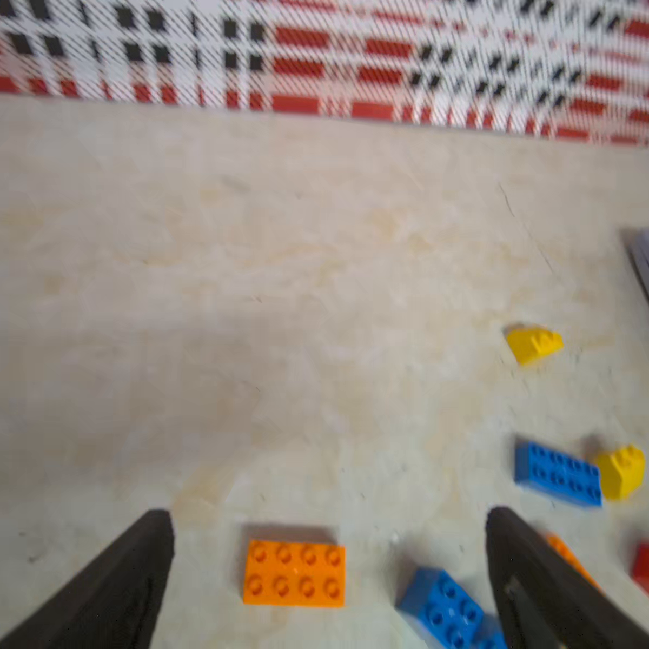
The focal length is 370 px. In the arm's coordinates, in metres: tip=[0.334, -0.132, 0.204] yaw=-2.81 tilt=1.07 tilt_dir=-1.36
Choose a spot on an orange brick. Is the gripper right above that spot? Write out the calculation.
Orange brick: pixel (294, 574)
Going straight down, the gripper lands at: (271, 558)
Offset right in the picture ≈ 0.015 m
Offset up in the picture ≈ -0.008 m
Picture right, in the arm's axes = (cos(yaw), sin(yaw)) = (cos(-2.81), sin(-2.81)) = (-0.946, -0.326)
Picture up, in the arm's axes = (-sin(yaw), cos(yaw)) = (0.326, -0.946)
Move = offset right · picture right + offset up · picture up = 0.015 · (-0.946, -0.326) + (-0.008) · (0.326, -0.946) = (-0.017, 0.003) m
Goal = tip + move = (0.334, -0.132) + (-0.017, 0.003) = (0.317, -0.129) m
Length of the move = √((-0.017)² + 0.003²) = 0.017 m
Lined up (within 0.02 m)? 0.017 < 0.02, so yes
